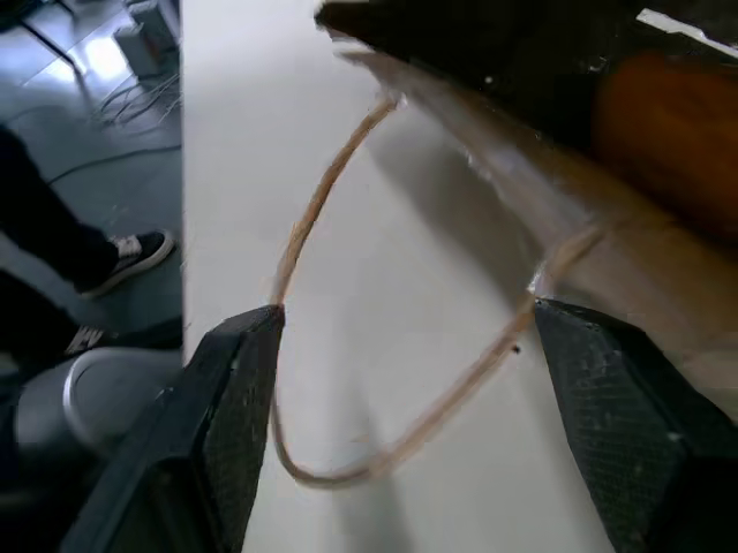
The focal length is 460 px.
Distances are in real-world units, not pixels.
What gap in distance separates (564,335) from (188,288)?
0.611ft

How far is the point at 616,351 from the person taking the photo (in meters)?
0.070

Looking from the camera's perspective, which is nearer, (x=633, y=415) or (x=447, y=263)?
(x=633, y=415)

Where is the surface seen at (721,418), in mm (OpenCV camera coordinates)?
(49, 20, 60)

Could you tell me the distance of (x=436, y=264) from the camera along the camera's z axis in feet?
0.680

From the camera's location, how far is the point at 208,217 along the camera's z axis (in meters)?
0.252

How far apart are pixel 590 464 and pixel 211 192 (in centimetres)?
23.8

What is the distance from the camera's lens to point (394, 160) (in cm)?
24.9

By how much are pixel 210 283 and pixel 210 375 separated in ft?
0.538

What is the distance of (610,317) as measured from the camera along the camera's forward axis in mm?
83

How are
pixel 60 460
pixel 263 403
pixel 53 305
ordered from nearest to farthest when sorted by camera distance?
pixel 263 403 → pixel 60 460 → pixel 53 305

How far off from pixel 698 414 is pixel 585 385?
20mm

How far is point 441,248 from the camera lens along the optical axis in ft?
0.696

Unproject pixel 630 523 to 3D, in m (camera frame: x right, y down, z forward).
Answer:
(0.041, 0.038, 0.067)

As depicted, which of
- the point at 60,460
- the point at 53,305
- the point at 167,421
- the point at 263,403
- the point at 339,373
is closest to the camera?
the point at 167,421

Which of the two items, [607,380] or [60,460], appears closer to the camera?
[607,380]

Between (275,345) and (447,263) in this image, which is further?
(447,263)

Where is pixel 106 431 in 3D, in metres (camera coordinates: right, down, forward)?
(-0.168, 0.105, 0.299)

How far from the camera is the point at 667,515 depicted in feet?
0.197

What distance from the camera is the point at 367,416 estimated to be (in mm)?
171

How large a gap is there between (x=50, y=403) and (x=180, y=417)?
300mm

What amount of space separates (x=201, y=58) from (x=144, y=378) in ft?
0.818

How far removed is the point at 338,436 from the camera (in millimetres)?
168
